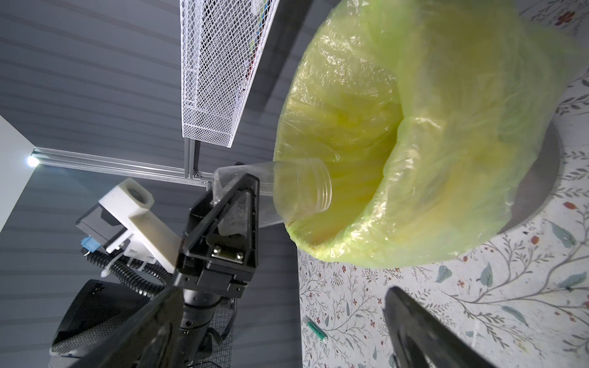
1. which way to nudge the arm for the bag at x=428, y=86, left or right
The answer is right.
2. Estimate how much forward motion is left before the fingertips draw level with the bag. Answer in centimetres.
6.9 centimetres.
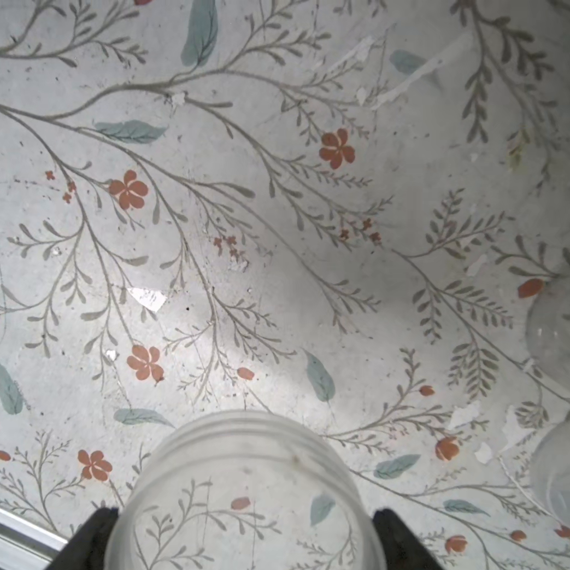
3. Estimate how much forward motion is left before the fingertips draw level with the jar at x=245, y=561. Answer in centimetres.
6.6 centimetres.
